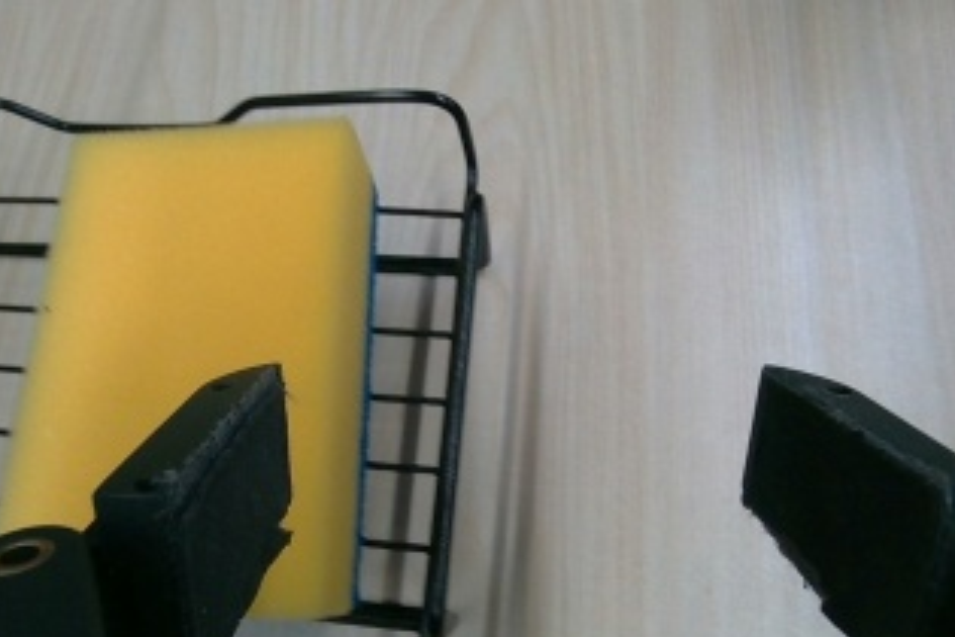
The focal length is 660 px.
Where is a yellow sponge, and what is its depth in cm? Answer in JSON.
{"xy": [207, 280], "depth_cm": 14.8}
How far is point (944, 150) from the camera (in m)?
0.21
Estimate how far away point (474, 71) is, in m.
0.23
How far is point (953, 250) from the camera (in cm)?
19.6
